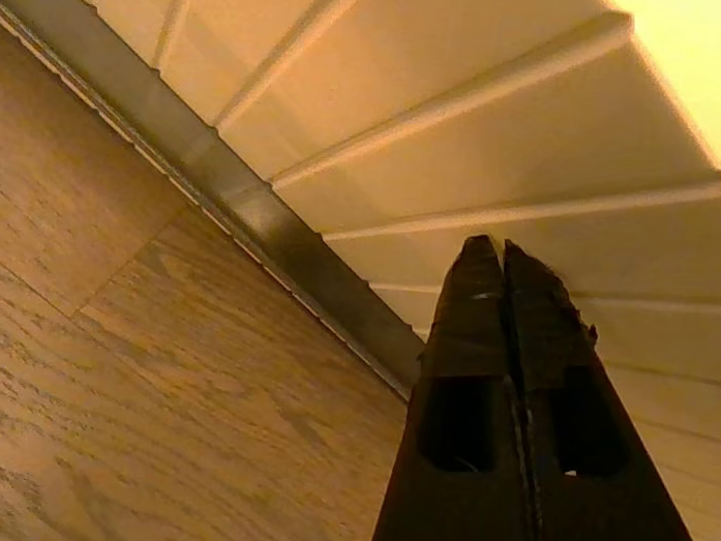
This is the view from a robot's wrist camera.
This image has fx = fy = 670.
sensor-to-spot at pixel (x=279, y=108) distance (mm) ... 140
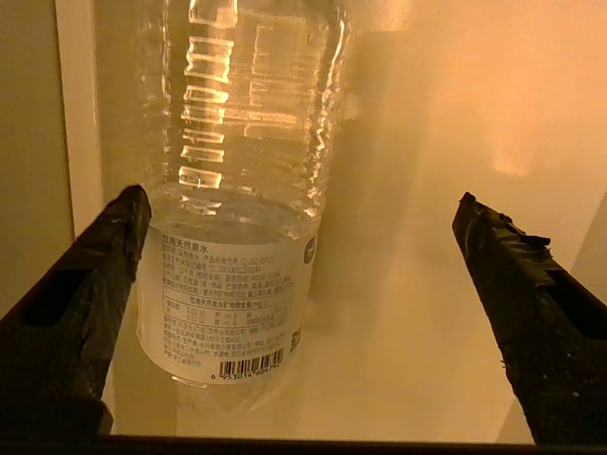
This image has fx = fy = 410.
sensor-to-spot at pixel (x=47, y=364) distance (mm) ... 60
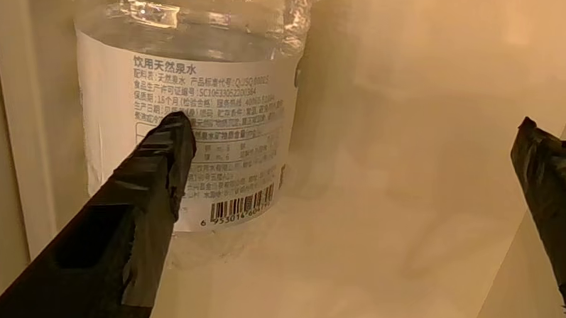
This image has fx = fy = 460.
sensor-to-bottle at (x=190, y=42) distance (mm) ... 142
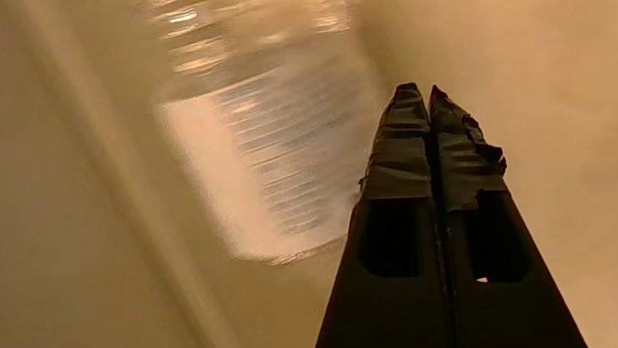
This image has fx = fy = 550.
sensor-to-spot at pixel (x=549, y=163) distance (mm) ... 203
